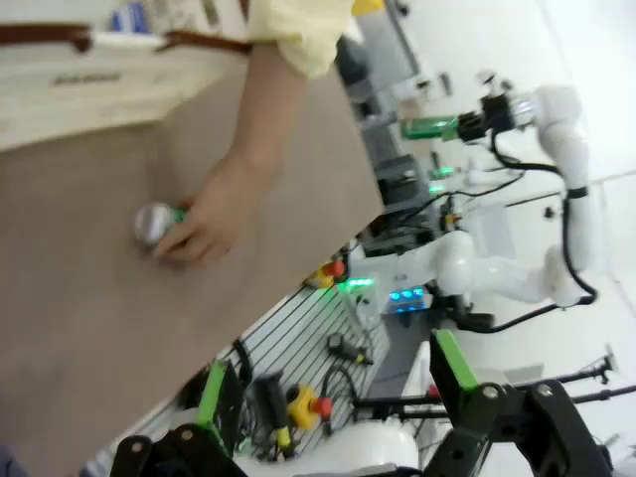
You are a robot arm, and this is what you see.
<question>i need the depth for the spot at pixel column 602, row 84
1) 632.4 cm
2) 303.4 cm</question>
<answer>2</answer>
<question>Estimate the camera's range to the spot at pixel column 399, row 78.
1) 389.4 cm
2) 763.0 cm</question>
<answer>1</answer>
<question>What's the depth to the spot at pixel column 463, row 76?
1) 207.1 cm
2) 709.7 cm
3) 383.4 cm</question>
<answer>3</answer>
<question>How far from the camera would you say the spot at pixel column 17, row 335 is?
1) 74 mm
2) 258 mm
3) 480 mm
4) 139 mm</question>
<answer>2</answer>
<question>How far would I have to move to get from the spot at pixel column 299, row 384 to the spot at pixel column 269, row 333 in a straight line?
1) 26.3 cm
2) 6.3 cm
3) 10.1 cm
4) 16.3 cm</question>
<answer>4</answer>
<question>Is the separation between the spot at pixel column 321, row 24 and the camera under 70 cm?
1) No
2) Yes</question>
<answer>2</answer>
